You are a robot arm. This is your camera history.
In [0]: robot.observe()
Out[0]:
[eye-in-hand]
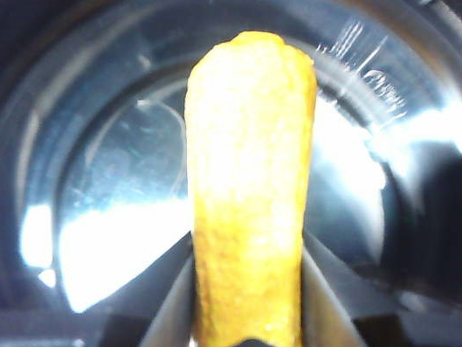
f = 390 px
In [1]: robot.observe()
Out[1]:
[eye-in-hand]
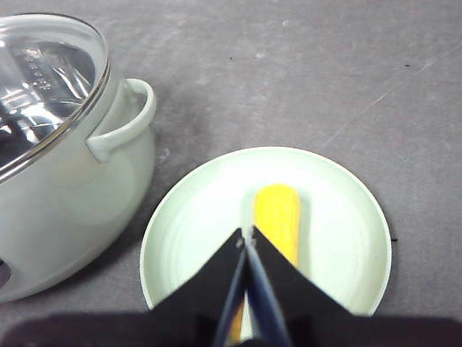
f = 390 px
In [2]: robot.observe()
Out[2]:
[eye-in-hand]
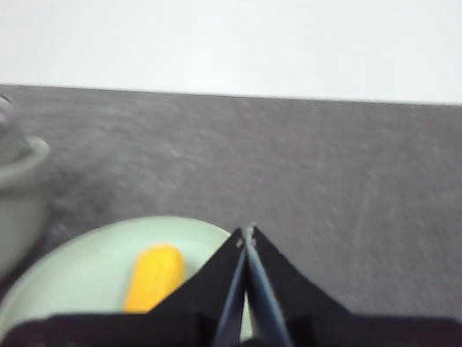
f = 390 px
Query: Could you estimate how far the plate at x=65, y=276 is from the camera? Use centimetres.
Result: 36.0
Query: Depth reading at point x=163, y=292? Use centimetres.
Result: 30.3
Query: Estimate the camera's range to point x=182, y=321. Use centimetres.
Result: 5.7
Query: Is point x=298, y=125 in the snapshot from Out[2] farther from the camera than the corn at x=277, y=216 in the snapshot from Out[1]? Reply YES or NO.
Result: YES
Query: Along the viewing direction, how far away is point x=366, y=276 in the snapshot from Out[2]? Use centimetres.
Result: 35.9
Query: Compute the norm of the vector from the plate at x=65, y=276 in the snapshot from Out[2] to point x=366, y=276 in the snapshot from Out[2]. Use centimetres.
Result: 26.9
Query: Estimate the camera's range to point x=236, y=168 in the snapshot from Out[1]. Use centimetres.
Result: 38.7
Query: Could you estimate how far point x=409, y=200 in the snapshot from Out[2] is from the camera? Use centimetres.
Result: 45.8
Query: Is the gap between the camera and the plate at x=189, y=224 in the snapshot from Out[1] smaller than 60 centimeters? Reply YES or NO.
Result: YES
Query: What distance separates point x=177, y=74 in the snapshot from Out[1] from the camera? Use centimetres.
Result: 54.0
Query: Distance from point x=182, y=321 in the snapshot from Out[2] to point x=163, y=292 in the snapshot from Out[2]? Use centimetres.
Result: 25.9
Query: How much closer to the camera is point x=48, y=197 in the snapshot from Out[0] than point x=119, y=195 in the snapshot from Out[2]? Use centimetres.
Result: 33.6
